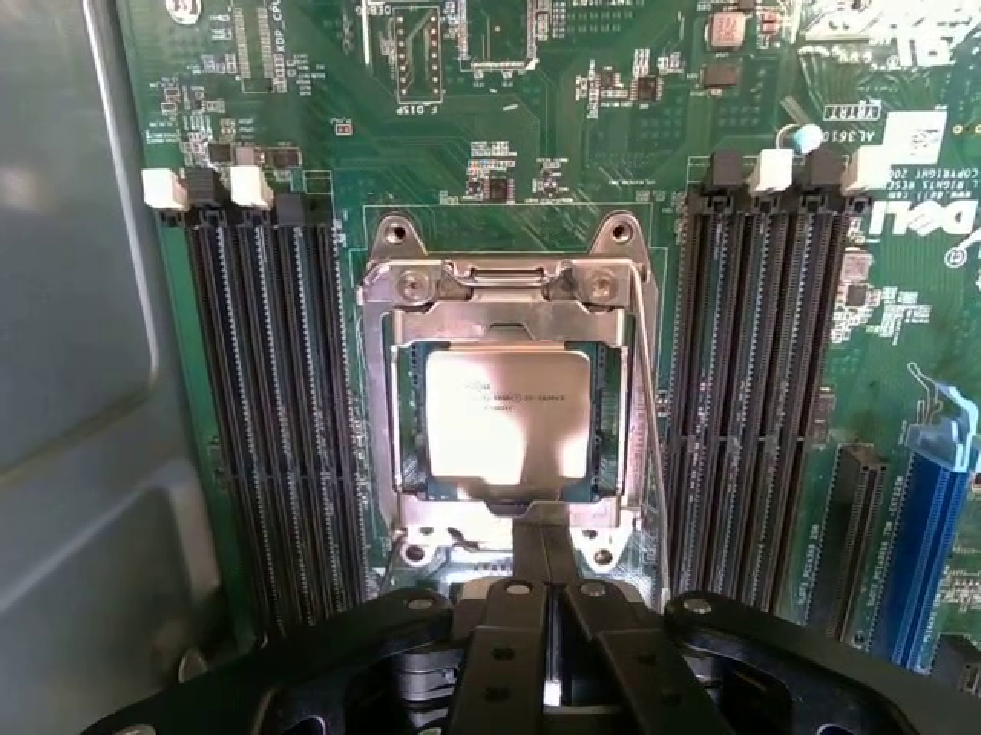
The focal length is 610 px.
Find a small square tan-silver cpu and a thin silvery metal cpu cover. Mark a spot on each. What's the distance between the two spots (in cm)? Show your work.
Small square tan-silver cpu: at (508, 412), depth ≈ 15.7 cm
Thin silvery metal cpu cover: at (508, 317), depth ≈ 15.0 cm
Difference in the image plane ≈ 2.4 cm
Depth difference = 15.7 − 15.0 = 0.7 cm
Straight-line distance = √(difference in the image plane² + depth difference²) = √(2.4² + 0.7²) = 2.5 cm
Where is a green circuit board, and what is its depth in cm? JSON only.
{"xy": [508, 109], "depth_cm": 14.1}
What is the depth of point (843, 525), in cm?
16.7
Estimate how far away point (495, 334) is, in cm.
15.2
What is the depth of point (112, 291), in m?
0.142
